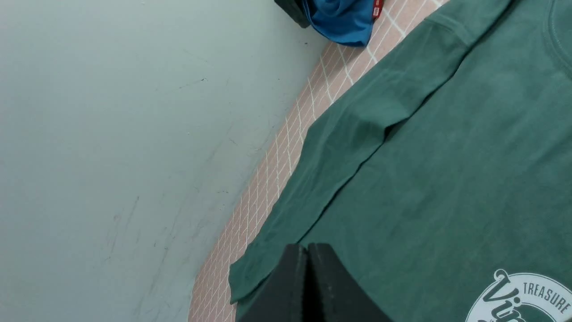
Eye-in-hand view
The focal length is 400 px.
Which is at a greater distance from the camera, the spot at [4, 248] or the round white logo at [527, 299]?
The spot at [4, 248]

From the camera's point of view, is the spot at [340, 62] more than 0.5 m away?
Yes

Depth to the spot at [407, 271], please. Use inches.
12.7 in

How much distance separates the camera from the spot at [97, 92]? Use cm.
78.9 cm

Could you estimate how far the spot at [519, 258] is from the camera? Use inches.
9.3 in

